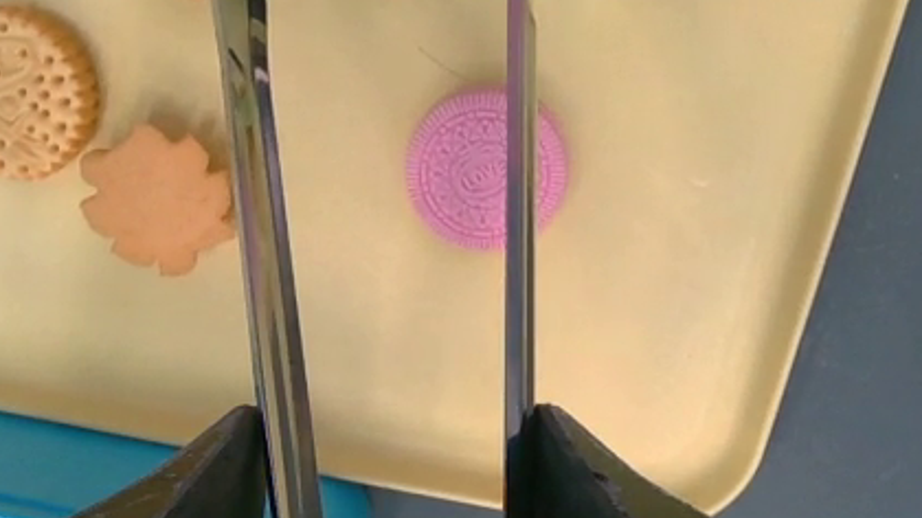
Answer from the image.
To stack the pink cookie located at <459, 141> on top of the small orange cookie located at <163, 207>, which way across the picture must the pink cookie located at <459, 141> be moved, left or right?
Left
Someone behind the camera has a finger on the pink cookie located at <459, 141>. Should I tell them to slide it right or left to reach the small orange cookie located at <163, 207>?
Left
